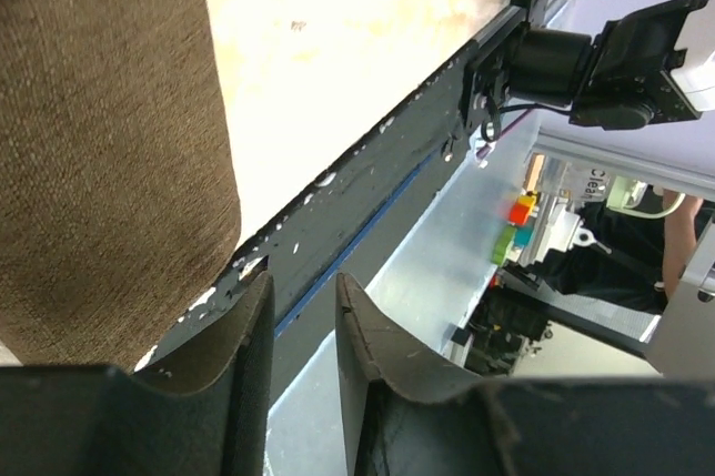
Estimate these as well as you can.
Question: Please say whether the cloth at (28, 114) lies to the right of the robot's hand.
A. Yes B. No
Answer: B. No

